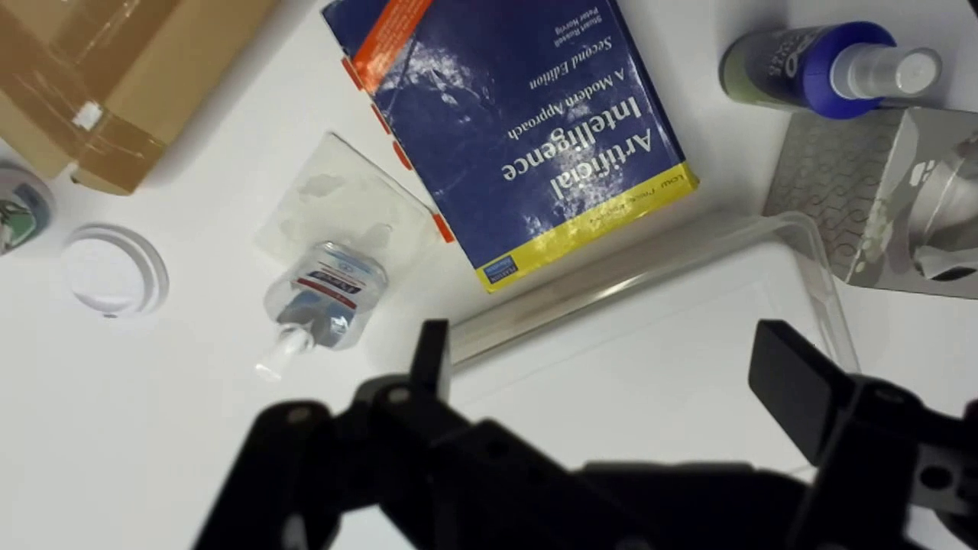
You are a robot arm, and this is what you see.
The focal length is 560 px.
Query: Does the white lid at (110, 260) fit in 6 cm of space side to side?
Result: no
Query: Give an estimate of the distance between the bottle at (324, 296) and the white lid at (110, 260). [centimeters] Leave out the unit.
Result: 23.0
